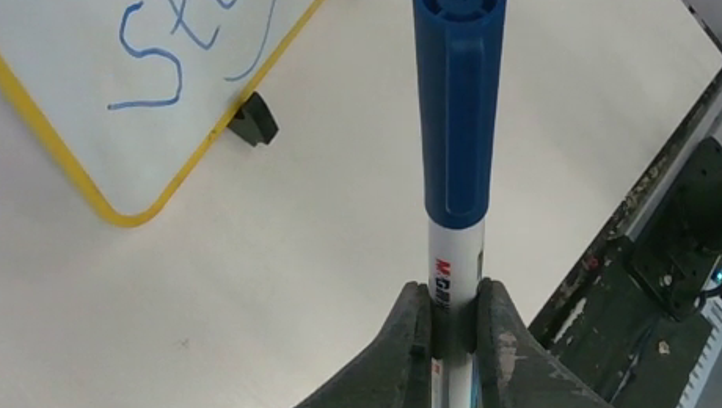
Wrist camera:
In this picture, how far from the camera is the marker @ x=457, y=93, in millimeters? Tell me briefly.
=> Somewhere near 89 millimetres.
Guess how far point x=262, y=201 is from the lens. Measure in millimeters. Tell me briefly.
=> Roughly 407 millimetres from the viewpoint.
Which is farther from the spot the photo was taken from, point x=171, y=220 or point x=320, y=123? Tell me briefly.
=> Point x=320, y=123 is the farther one.
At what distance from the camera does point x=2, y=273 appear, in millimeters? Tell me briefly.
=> 342 millimetres, roughly.
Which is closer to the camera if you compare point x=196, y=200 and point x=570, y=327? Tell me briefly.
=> Pretty sure it's point x=196, y=200.
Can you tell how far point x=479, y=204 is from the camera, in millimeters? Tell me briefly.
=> Depth: 106 millimetres.
